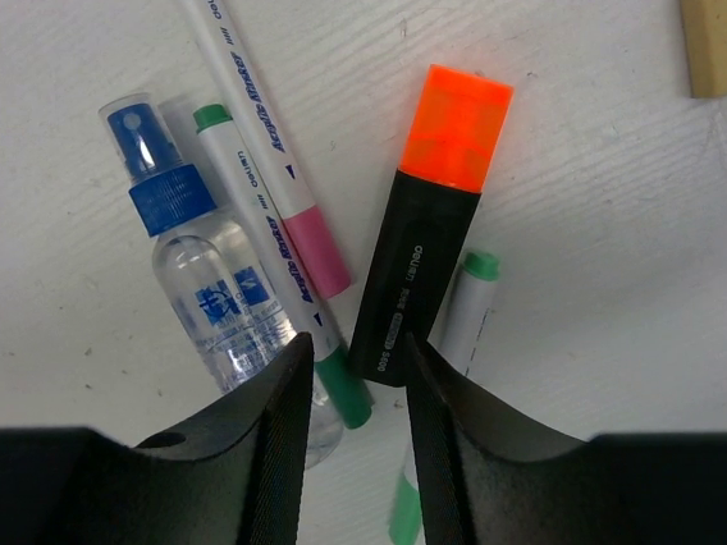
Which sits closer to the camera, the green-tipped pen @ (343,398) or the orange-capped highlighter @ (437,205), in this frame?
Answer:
The orange-capped highlighter, it seems.
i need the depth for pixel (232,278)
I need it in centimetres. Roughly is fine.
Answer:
16cm from the camera.
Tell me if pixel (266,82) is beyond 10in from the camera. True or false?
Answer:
False
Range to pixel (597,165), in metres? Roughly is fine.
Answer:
0.16m.
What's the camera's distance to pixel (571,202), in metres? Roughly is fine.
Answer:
About 0.16m from the camera.
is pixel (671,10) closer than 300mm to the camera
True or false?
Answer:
True
